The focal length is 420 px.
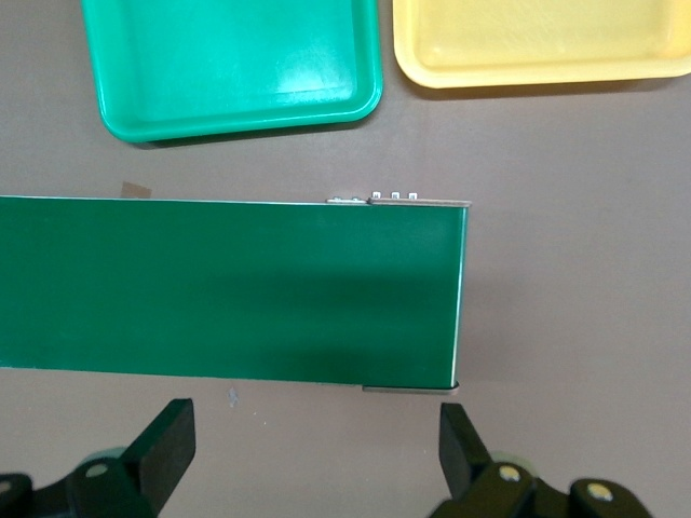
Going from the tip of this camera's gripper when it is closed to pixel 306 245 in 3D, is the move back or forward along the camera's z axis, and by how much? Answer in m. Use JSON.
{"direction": "forward", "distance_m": 0.169}

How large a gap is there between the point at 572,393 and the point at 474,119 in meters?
0.285

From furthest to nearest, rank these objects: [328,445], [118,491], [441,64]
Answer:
[328,445]
[441,64]
[118,491]

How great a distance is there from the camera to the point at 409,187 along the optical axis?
39.1 cm

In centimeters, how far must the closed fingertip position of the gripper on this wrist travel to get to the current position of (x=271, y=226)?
19.5

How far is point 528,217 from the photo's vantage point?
389 mm

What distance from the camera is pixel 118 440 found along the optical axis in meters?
0.446

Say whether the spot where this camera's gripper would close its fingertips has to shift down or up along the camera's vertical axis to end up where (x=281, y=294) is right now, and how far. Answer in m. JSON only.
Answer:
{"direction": "up", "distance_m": 0.033}

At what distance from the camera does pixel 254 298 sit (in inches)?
13.38

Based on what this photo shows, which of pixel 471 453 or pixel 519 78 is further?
pixel 519 78

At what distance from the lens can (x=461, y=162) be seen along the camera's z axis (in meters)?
0.385

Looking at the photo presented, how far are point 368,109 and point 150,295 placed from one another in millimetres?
240

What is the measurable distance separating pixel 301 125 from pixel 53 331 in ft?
0.906

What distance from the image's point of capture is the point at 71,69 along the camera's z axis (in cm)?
38.9

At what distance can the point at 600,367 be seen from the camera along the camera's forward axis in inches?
16.05

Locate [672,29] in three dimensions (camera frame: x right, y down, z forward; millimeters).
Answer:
(277, -198, 356)

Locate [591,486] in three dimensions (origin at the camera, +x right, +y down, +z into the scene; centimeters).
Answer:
(5.8, 5.4, 9.8)

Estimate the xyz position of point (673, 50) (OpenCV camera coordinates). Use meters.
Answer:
(0.276, -0.179, 0.353)

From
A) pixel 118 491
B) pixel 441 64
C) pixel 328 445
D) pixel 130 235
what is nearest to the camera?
pixel 118 491

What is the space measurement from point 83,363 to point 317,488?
0.264m

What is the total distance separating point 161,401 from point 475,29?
0.473 m

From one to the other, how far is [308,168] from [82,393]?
0.337 metres

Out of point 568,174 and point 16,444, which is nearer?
point 568,174

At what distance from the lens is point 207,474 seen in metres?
0.447

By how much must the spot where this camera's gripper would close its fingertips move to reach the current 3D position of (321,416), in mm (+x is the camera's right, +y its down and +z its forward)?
(-17, 100, 266)

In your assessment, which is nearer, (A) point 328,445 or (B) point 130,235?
(B) point 130,235

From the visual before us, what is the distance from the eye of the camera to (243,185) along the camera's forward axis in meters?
0.398
